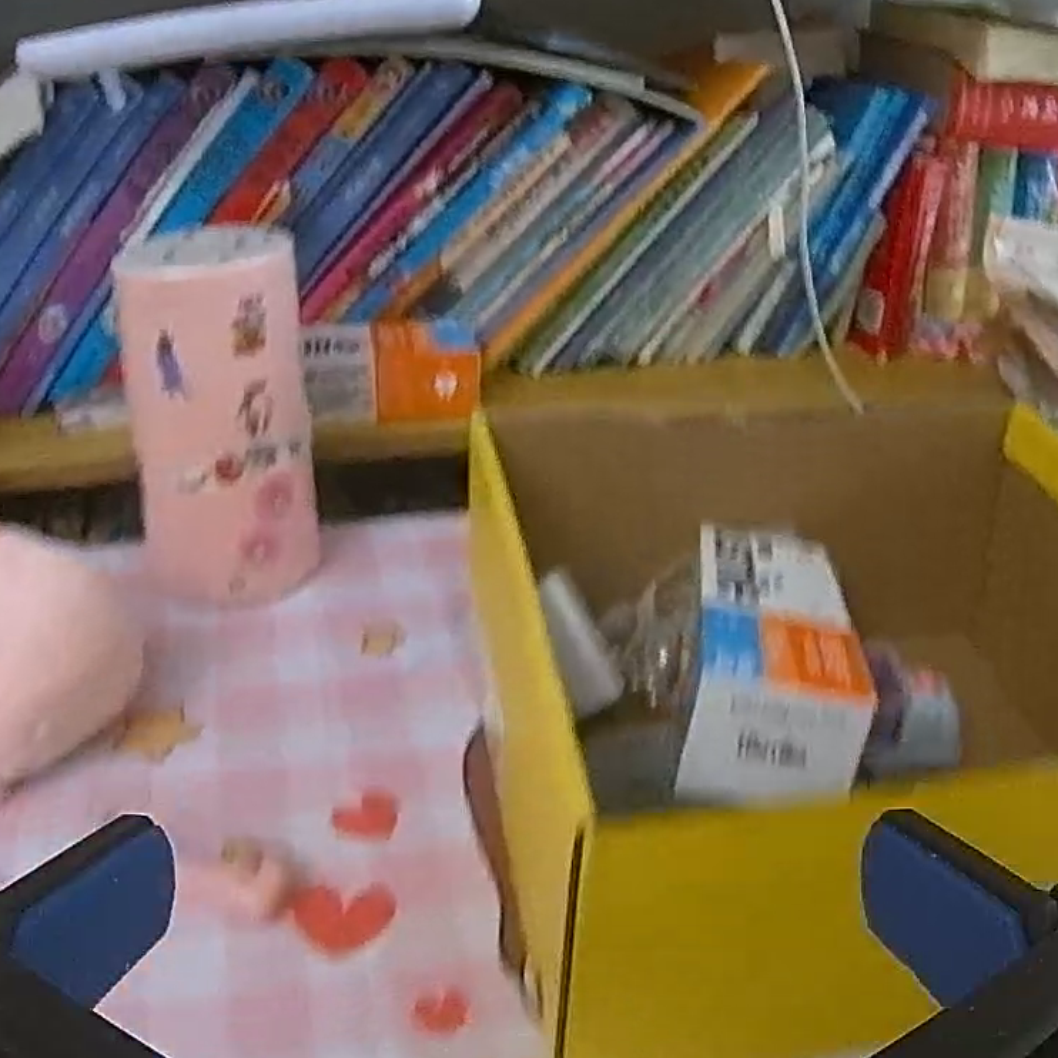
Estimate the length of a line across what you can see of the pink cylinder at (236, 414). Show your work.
Physical size ≈ 8.0 cm
Endpoints: (131, 426), (309, 407)
Apparent size = √((309 - 131)² + (426 - 407)²) = 179 px
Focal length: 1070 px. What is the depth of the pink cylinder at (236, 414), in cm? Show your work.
Depth = focal length × physical size / apparent size = 1070 × 8.0 / 179 = 47.8 cm
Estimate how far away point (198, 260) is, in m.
0.417
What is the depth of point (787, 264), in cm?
63.5
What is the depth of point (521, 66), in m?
0.534
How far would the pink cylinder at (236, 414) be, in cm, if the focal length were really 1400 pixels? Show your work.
Depth = focal length × physical size / apparent size = 1400 × 8.0 / 179 = 62.6 cm
